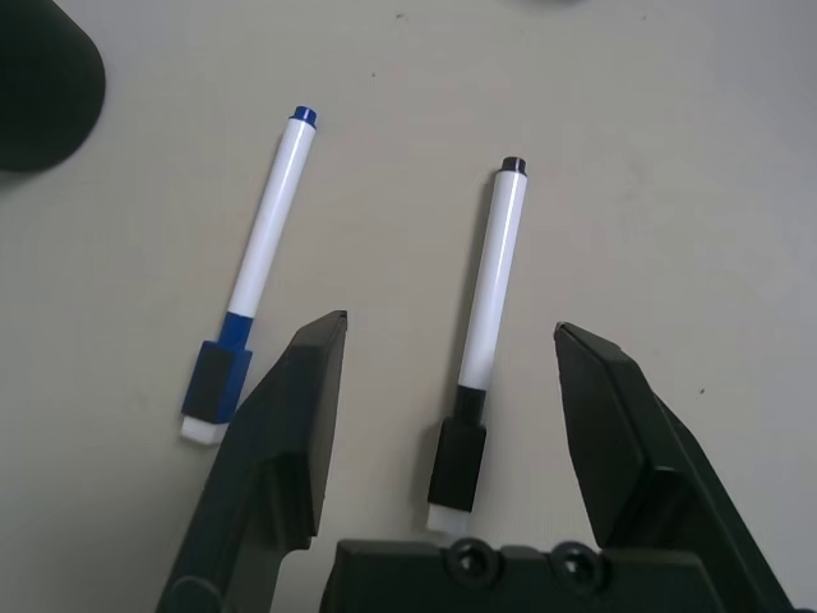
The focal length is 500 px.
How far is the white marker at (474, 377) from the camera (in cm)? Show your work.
Physical size ≈ 12.6 cm
Edge pixels: (444, 532), (517, 158)
Apparent size = √((517 − 444)² + (532 − 158)²) = 381 px
Distance = focal length × physical size / apparent size = 500 × 12.6 / 381 = 16.5 cm
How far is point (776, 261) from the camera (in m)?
0.162
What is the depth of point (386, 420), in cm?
17.4
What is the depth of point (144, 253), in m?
0.195
